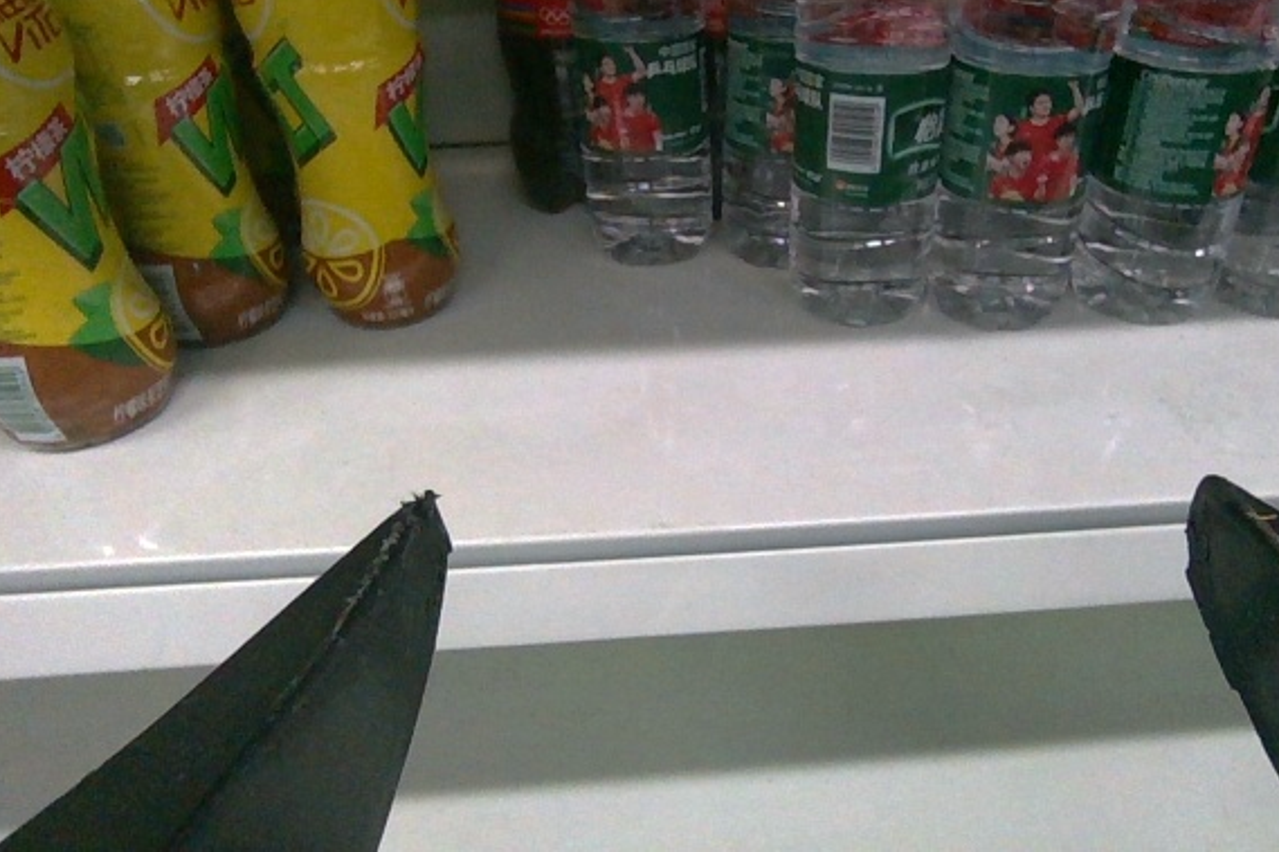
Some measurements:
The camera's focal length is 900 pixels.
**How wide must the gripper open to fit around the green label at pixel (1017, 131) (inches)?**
Approx. 2 inches

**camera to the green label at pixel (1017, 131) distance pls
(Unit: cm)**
Approx. 35 centimetres

